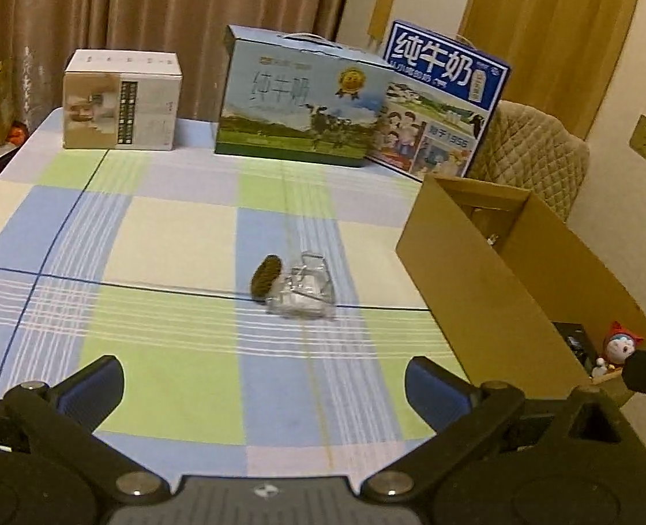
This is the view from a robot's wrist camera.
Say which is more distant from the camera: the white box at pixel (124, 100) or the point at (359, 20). the point at (359, 20)
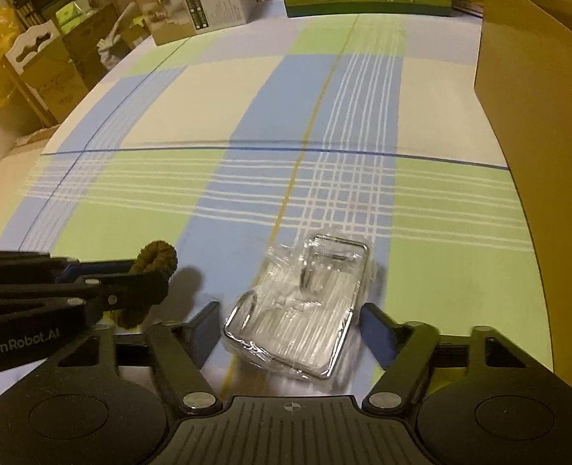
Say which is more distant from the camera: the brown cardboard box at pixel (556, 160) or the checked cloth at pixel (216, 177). the checked cloth
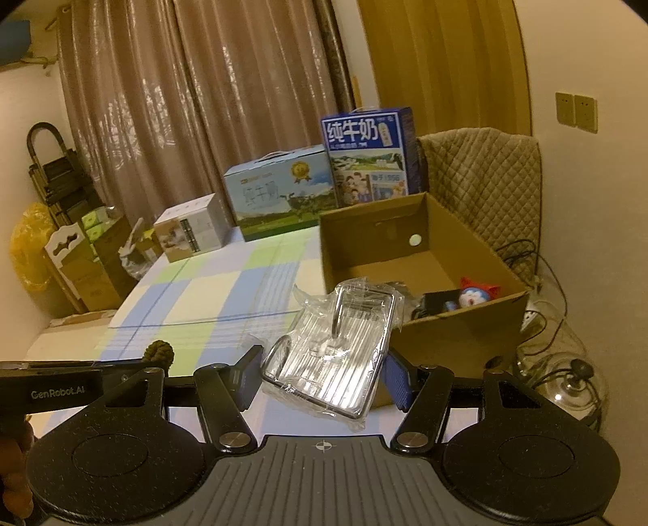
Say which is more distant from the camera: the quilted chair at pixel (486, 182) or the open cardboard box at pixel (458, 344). the quilted chair
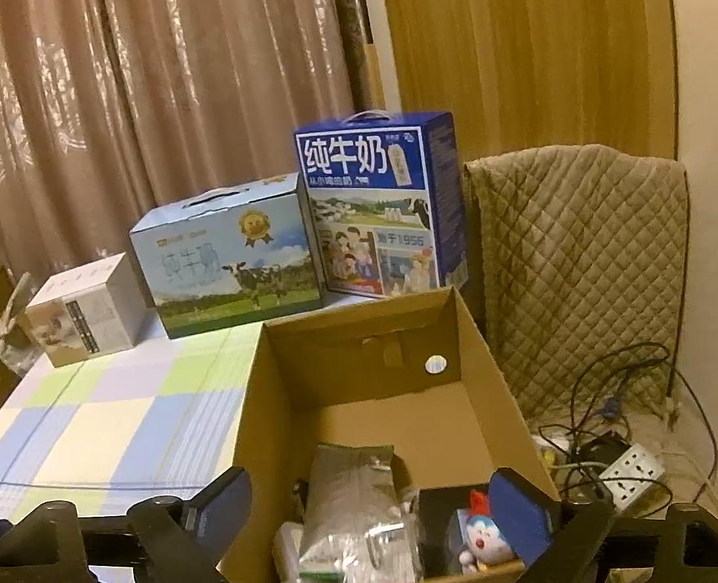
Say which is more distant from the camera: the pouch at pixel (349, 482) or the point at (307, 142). the point at (307, 142)
